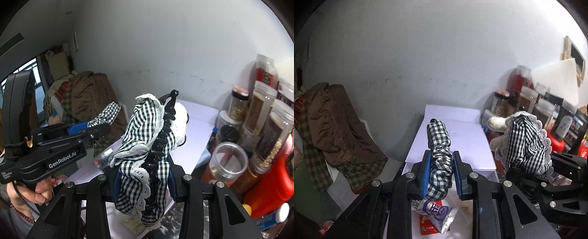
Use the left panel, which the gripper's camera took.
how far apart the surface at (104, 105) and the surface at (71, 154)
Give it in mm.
735 mm
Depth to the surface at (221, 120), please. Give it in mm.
281 mm
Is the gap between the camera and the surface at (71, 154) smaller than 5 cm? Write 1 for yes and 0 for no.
0
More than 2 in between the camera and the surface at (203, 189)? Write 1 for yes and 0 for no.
1
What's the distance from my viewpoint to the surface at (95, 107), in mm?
717 mm
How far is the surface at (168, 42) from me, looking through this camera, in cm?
34.9 cm
